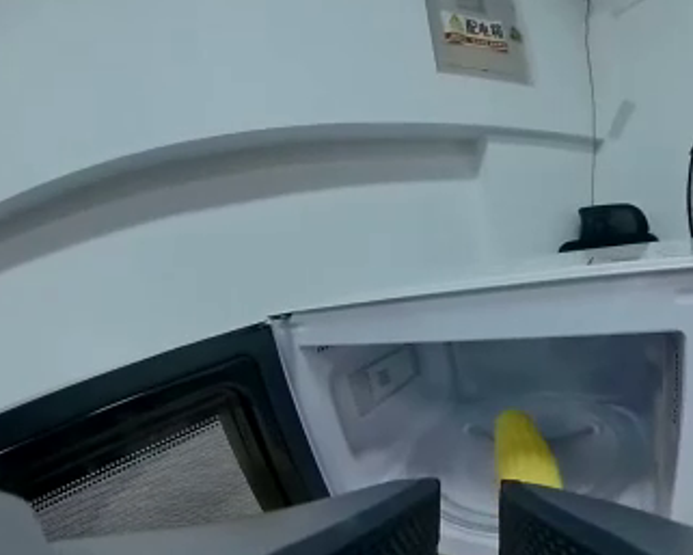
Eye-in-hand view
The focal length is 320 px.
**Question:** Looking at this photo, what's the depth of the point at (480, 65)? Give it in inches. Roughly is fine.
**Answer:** 43 in

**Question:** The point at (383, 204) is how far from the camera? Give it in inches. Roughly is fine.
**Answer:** 46 in

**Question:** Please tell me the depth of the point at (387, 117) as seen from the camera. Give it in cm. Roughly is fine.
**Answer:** 103 cm

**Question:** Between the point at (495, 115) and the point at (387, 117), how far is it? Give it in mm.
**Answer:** 418 mm

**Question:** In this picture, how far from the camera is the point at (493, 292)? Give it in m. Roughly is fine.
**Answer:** 0.16 m

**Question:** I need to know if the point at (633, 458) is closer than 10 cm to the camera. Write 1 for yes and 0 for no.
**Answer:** 0

